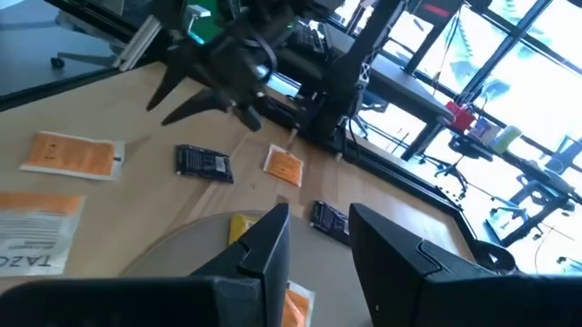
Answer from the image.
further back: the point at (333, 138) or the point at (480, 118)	the point at (480, 118)
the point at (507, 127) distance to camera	2.10 m
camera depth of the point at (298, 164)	0.52 m
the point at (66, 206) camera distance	0.26 m
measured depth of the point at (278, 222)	0.09 m
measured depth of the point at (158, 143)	0.39 m
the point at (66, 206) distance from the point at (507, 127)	2.55 m
